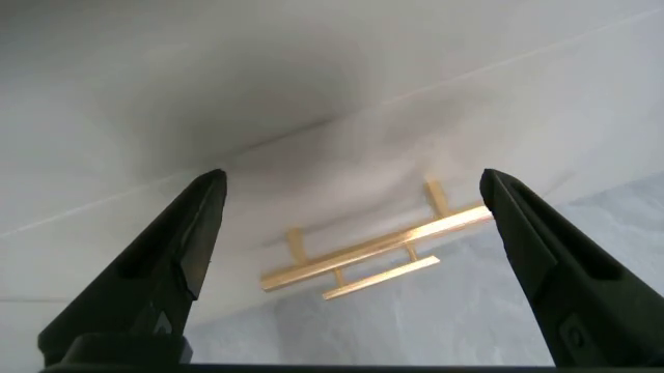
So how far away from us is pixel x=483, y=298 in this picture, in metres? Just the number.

0.602

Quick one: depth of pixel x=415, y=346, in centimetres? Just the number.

59.8

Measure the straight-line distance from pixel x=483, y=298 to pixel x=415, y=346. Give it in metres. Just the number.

0.150

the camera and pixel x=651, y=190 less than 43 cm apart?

no

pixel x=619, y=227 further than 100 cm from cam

no

